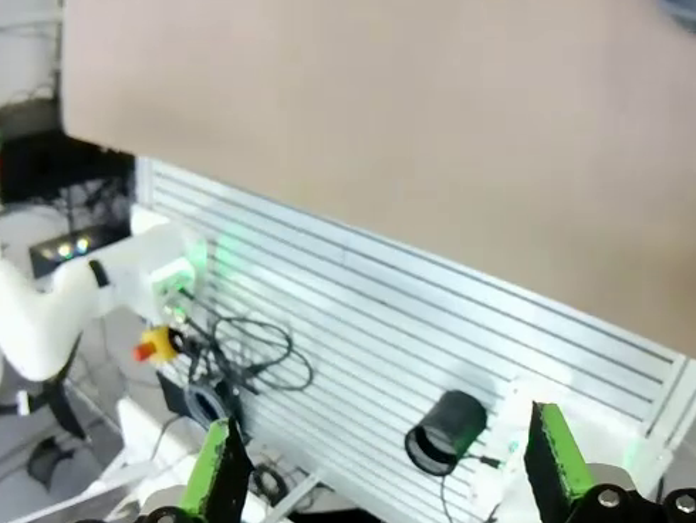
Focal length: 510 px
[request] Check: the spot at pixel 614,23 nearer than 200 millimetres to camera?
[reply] no
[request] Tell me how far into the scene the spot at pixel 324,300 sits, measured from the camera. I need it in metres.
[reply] Approximately 0.807 metres.
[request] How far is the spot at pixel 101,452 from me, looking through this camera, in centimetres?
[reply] The depth is 318.6 centimetres.
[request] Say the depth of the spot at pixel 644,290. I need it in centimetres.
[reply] Its depth is about 38.8 centimetres.
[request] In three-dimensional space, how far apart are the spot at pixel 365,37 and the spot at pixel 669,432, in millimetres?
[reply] It comes to 573 millimetres.
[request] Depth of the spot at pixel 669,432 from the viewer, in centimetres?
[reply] 52.7 centimetres.
